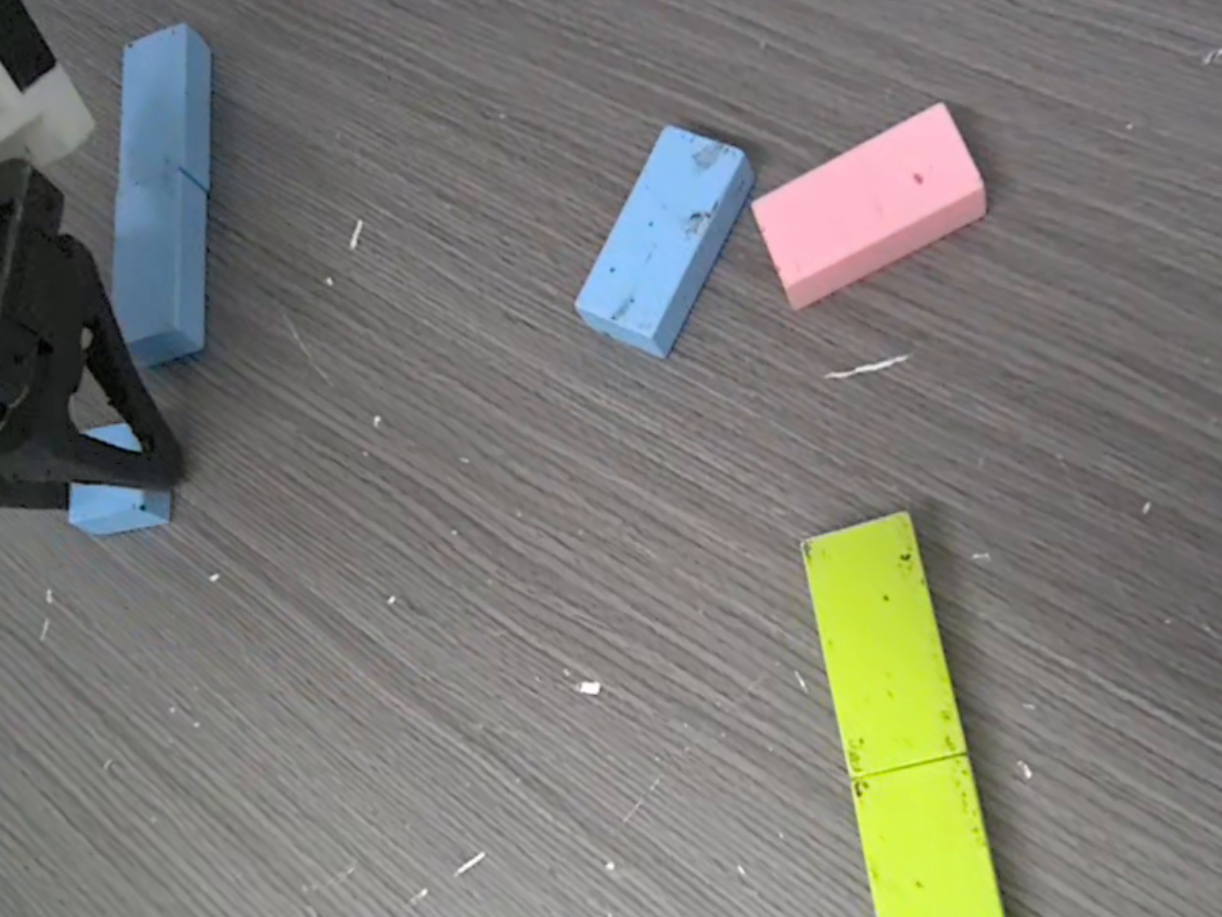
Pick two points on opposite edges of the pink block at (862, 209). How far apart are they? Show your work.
Physical span ~ 6.0 cm
Edges: (772, 257), (969, 155)
Span in pixels = sqrt((969 - 772)**2 + (257 - 155)**2) = 222 px
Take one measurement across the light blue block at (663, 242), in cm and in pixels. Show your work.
Physical span ~ 6.4 cm
Edges: (616, 339), (715, 140)
Span in pixels = sqrt((715 - 616)**2 + (339 - 140)**2) = 222 px
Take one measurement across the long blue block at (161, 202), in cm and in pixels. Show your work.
Physical span ~ 12.5 cm
Edges: (155, 364), (168, 29)
Span in pixels = sqrt((168 - 155)**2 + (364 - 29)**2) = 335 px
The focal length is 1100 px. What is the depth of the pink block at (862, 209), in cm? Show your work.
Distance = focal length * physical span / span in pixels = 1100 * 6.0 / 222 = 29.7 cm
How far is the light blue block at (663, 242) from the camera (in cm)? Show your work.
Distance = focal length * physical span / span in pixels = 1100 * 6.4 / 222 = 31.7 cm
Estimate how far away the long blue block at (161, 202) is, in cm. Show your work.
Distance = focal length * physical span / span in pixels = 1100 * 12.5 / 335 = 41.0 cm
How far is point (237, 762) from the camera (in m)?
0.35
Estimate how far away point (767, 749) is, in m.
0.30
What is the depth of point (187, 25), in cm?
44.0
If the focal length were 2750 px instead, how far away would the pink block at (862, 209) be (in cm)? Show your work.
Distance = focal length * physical span / span in pixels = 2750 * 6.0 / 222 = 74.3 cm
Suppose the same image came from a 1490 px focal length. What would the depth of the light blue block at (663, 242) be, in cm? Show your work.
Distance = focal length * physical span / span in pixels = 1490 * 6.4 / 222 = 43.0 cm
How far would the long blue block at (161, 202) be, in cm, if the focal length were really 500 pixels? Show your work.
Distance = focal length * physical span / span in pixels = 500 * 12.5 / 335 = 18.7 cm
